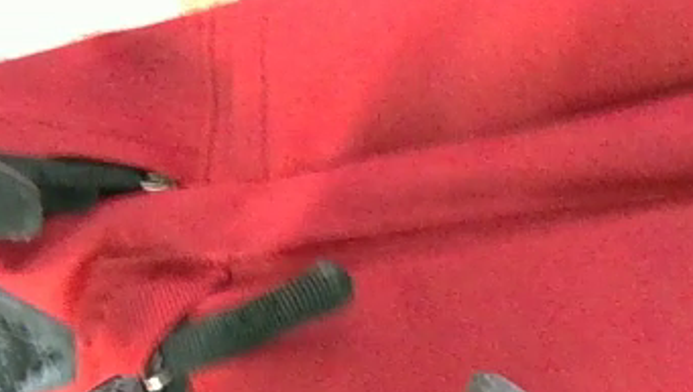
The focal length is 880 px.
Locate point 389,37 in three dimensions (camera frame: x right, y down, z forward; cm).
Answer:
(1.1, -4.1, 24.0)

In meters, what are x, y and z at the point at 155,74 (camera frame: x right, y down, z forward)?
(-0.058, -0.037, 0.270)

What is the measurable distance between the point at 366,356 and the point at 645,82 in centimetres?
9.5

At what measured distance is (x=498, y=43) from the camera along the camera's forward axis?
229 millimetres

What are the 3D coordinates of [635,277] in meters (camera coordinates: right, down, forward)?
(0.062, 0.018, 0.190)

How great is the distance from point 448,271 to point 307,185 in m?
0.05

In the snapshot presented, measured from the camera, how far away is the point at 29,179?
0.23 metres

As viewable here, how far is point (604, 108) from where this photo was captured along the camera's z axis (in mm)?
216

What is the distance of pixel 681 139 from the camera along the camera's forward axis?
0.20 metres

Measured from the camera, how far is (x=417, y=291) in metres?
0.19

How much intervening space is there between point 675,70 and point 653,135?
1.9 cm

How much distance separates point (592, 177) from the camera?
0.675ft

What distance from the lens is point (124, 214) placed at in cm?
23.1

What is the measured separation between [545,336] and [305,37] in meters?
0.11

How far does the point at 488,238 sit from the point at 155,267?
8.2 cm

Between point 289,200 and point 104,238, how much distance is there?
5.0 centimetres

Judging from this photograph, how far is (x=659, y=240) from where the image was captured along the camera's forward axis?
193mm

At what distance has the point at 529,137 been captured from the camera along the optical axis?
0.21 m
